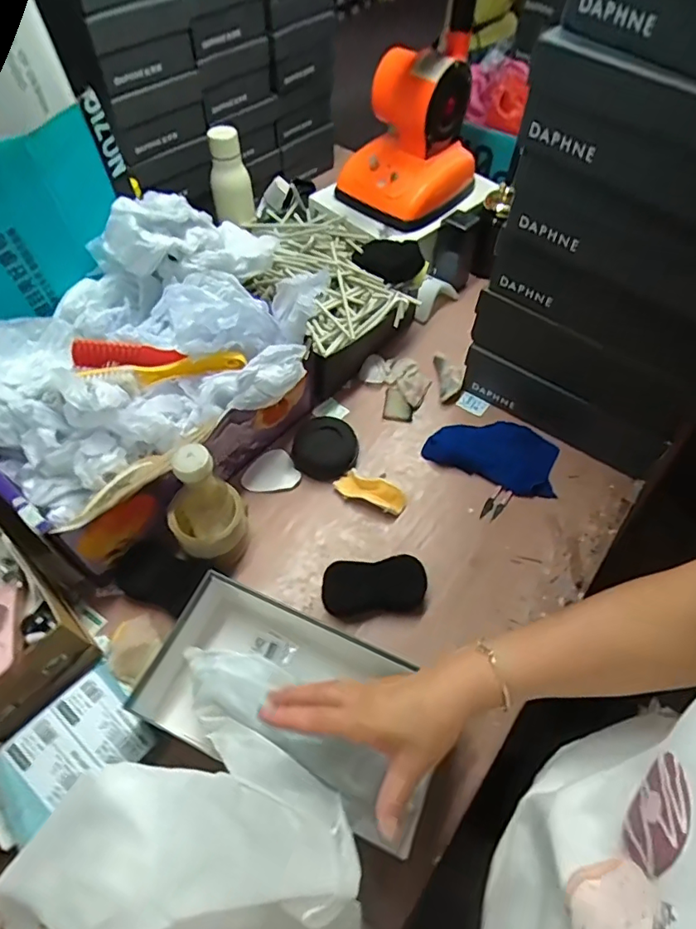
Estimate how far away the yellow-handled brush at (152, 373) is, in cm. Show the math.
Edge pixels: (81, 375), (242, 354)
Physical size across the line of sight ~ 20.2 cm
Apparent size = sqrt((242 - 81)**2 + (375 - 354)**2) = 162 px
Focal length ~ 540 px
Depth = focal length * physical size / apparent size = 540 * 20.2 / 162 = 67.3 cm
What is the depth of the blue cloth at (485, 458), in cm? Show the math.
Edge pixels: (424, 444), (555, 495)
Physical size across the line of sight ~ 20.8 cm
Apparent size = sqrt((555 - 424)**2 + (495 - 444)**2) = 141 px
Depth = focal length * physical size / apparent size = 540 * 20.8 / 141 = 79.7 cm
